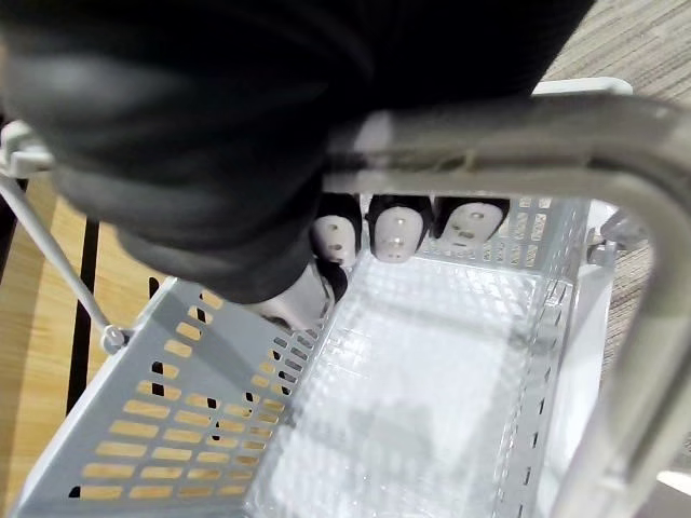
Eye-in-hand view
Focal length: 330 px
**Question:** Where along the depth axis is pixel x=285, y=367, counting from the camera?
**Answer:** 321 millimeters

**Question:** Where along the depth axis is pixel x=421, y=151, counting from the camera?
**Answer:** 54 millimeters

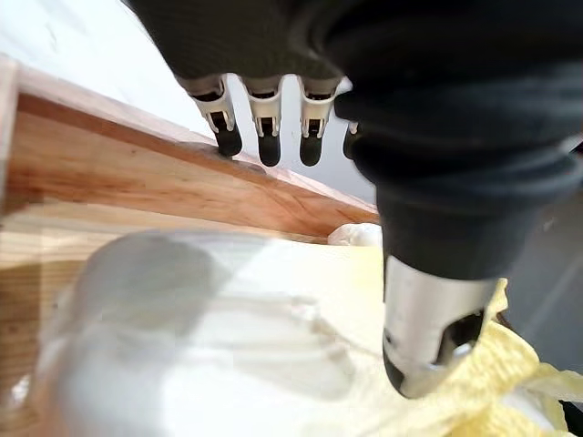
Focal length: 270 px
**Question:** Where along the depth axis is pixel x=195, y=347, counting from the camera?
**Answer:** 104 millimeters

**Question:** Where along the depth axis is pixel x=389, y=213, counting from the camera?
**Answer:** 65 millimeters

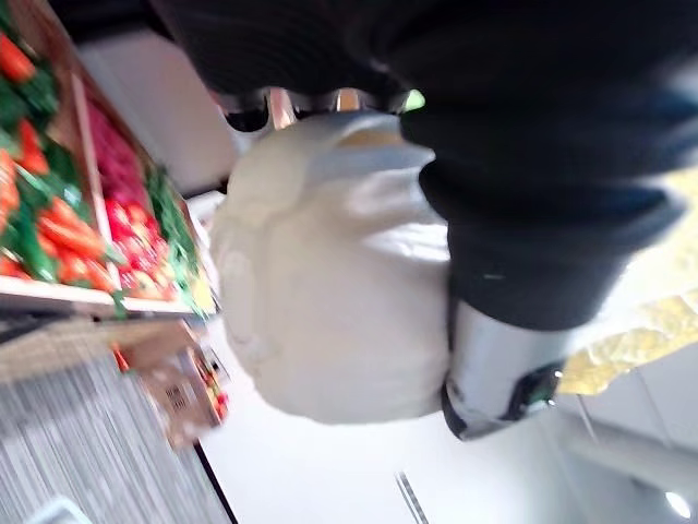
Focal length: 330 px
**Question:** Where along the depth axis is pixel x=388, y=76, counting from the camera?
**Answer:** 84 millimeters

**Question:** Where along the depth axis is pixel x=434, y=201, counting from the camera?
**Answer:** 64 millimeters

